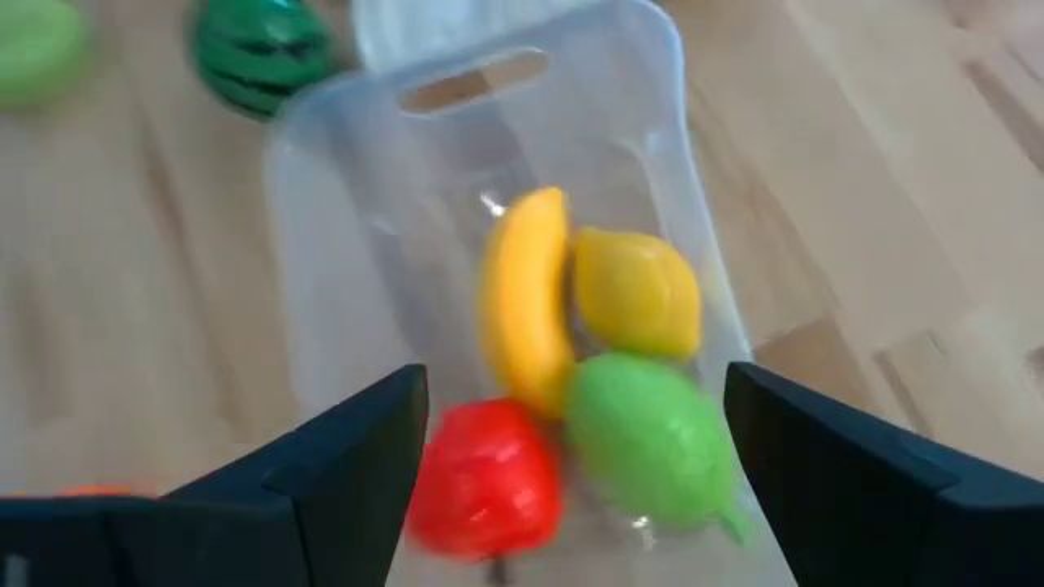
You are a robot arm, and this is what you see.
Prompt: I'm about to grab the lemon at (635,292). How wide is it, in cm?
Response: Looks like 4.6 centimetres.

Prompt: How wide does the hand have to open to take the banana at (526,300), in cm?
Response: 3.1 centimetres or so.

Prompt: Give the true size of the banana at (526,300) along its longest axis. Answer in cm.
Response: 8.0 centimetres or so.

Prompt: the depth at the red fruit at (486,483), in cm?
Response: Somewhere near 17.9 centimetres.

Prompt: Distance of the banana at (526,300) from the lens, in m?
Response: Roughly 0.193 metres from the viewpoint.

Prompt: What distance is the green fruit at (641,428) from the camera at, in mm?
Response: 171 millimetres from the camera.

